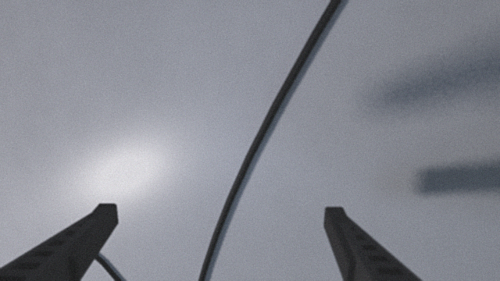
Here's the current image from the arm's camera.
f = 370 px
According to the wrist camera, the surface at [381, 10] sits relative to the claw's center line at 7 cm up.
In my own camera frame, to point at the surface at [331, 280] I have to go down.
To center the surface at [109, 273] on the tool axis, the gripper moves 9 cm left and 10 cm down.
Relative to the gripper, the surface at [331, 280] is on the right.
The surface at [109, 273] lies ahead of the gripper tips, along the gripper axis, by 9 cm.
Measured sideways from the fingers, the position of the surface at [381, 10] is 6 cm right.
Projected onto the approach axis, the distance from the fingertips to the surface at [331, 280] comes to 2 cm.
